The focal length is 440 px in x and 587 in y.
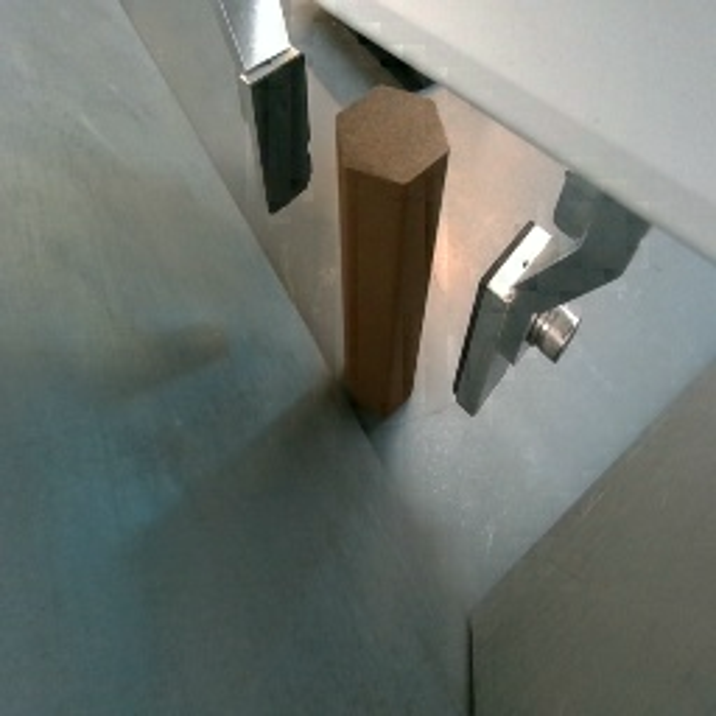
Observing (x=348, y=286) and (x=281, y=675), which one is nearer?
(x=281, y=675)

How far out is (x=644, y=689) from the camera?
0.108 meters

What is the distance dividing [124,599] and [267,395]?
0.245 feet

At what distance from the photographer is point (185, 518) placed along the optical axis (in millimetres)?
107

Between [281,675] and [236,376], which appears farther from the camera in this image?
[236,376]

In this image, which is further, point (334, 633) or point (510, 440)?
point (510, 440)

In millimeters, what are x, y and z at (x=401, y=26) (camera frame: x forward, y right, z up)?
(76, 9, 44)

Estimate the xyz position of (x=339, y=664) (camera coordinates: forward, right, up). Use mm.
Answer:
(110, -3, -58)

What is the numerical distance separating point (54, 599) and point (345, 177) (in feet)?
0.340

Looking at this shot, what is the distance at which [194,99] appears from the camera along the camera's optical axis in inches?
11.66

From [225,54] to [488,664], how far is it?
32.9cm

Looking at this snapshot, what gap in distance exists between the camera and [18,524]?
0.278ft

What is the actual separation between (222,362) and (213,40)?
0.844ft

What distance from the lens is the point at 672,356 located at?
204 millimetres

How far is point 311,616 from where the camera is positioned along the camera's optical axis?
113mm

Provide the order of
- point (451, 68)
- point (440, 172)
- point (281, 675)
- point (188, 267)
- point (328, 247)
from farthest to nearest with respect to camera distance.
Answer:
point (328, 247), point (188, 267), point (440, 172), point (281, 675), point (451, 68)

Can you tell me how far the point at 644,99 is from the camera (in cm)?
5.6

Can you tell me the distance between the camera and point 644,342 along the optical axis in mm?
208

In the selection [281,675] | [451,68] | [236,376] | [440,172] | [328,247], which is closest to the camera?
[451,68]

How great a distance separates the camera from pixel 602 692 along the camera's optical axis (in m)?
0.112

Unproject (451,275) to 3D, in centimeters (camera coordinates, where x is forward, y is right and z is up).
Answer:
(22.8, 5.3, 3.2)

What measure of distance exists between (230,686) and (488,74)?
0.100 m

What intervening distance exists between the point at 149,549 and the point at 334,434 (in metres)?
0.081
